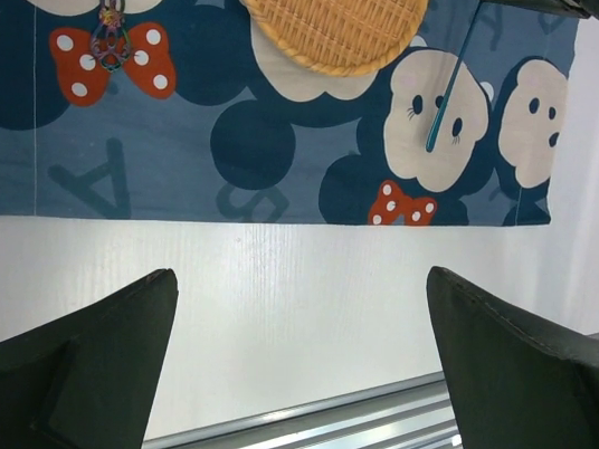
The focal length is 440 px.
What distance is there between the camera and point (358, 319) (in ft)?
1.422

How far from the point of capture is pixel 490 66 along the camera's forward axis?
1.453 ft

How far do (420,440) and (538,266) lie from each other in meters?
0.259

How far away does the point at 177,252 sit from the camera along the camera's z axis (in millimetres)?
338

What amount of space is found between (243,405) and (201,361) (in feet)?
0.211

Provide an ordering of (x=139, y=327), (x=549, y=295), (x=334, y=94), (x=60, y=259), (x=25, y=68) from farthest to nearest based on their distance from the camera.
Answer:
1. (x=549, y=295)
2. (x=334, y=94)
3. (x=60, y=259)
4. (x=25, y=68)
5. (x=139, y=327)

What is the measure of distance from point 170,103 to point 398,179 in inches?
8.66

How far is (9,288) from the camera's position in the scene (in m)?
0.291

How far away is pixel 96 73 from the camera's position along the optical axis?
0.940 feet

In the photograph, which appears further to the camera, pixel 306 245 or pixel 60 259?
pixel 306 245

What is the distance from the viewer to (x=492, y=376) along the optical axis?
0.098 m

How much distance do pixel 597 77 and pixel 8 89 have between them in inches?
23.98

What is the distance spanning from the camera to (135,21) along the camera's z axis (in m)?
0.291

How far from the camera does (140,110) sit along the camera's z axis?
303 millimetres

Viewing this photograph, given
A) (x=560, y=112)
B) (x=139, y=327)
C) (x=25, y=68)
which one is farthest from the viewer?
(x=560, y=112)

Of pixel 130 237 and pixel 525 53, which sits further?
pixel 525 53

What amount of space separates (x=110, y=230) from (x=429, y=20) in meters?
0.330

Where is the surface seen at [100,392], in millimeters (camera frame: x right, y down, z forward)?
(-43, 36, 94)

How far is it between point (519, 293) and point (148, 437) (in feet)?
1.472

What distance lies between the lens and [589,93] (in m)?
0.525

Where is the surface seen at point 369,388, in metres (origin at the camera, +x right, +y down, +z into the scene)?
(0.073, 0.172, 0.460)

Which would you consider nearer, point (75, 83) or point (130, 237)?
point (75, 83)

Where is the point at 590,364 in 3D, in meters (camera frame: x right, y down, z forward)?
(0.045, 0.021, 0.066)
